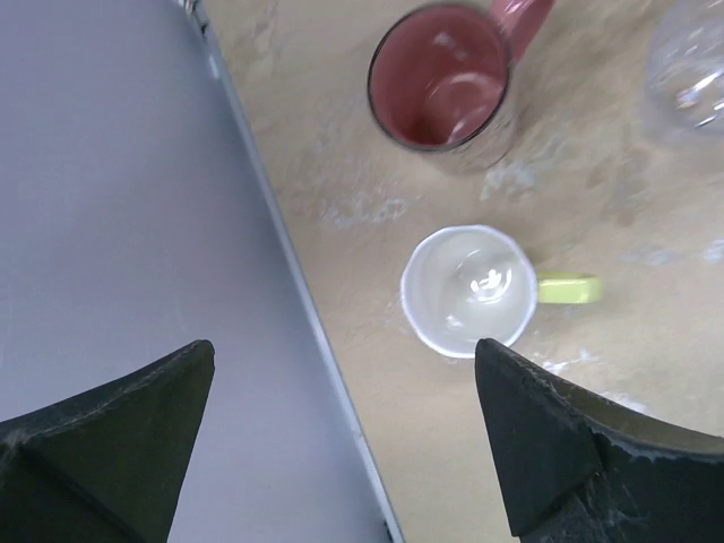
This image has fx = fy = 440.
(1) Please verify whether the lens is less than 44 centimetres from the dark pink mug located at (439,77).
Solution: yes
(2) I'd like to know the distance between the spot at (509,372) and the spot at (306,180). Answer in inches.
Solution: about 13.9 inches
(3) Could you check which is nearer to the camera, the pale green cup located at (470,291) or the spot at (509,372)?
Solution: the spot at (509,372)
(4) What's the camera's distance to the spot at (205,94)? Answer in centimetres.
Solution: about 46.7 centimetres
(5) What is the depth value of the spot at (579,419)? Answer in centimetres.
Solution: about 8.0 centimetres
